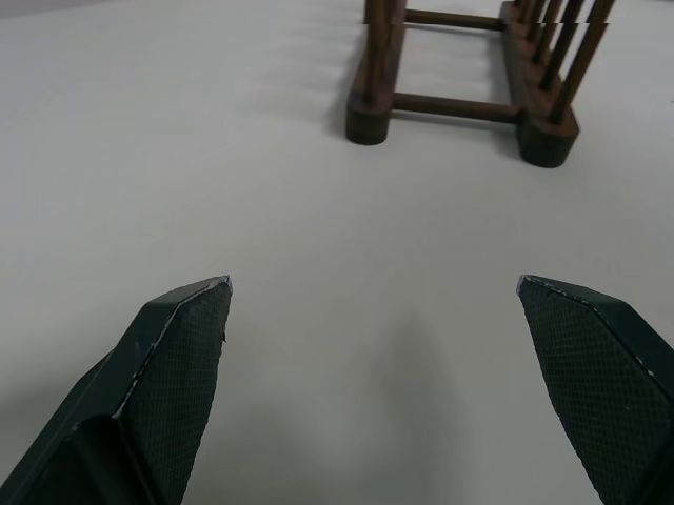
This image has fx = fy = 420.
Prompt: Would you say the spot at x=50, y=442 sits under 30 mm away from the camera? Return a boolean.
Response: False

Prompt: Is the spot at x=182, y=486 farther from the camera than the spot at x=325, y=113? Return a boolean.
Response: False

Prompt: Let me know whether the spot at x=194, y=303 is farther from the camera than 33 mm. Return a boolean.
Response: True

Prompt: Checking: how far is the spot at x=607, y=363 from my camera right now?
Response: About 69 mm

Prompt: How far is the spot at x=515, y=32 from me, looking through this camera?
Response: About 311 mm

